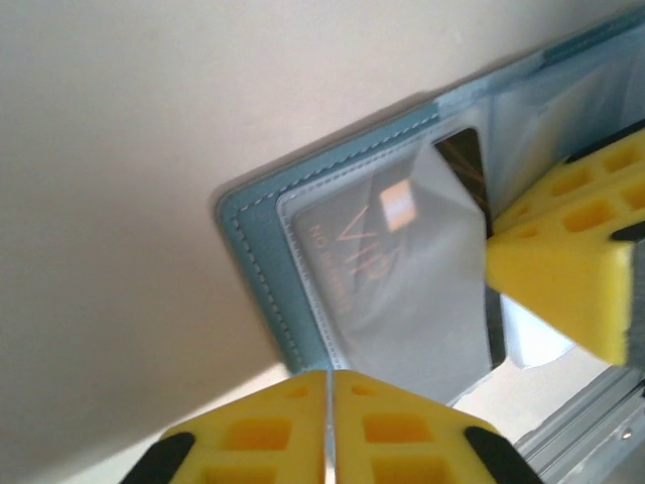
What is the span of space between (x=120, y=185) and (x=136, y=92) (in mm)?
17

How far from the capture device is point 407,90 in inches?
3.84

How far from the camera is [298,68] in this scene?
0.269 ft

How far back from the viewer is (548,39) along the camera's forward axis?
4.63 inches

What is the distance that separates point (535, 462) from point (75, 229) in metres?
0.27

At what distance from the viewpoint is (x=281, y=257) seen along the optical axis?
0.09 meters

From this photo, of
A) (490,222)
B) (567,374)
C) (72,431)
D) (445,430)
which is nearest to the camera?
(445,430)

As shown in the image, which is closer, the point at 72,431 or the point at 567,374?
the point at 72,431

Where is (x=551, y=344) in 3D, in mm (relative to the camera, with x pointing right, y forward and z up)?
(84, 145, -38)

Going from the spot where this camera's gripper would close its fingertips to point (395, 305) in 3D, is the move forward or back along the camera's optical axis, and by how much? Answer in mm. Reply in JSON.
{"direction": "forward", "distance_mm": 23}

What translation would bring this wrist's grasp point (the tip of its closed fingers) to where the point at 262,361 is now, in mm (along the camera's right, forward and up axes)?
(-17, 10, 4)

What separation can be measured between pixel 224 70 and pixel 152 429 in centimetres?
8.2

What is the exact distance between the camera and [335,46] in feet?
0.28

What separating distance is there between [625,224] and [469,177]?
40 mm

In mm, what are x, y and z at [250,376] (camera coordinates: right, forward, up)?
(-19, 103, -35)

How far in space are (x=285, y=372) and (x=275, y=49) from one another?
0.08m

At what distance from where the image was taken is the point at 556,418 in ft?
0.74

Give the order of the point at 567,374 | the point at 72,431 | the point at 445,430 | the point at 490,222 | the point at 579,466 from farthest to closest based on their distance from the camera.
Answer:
the point at 579,466 > the point at 567,374 > the point at 490,222 > the point at 72,431 > the point at 445,430

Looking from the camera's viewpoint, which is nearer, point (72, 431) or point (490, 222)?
point (72, 431)

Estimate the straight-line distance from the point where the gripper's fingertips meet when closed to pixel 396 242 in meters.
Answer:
0.04

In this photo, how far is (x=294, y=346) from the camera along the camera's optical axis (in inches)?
4.14

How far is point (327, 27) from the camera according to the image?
8.2 cm

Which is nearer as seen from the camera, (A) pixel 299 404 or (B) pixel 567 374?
(A) pixel 299 404

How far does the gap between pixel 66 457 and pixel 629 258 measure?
12.7 centimetres

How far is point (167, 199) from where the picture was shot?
77mm

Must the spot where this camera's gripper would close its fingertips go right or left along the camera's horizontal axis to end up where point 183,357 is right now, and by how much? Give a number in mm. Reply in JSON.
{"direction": "left", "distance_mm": 34}

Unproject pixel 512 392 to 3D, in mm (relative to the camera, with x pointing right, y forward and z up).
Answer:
(89, 185, -71)
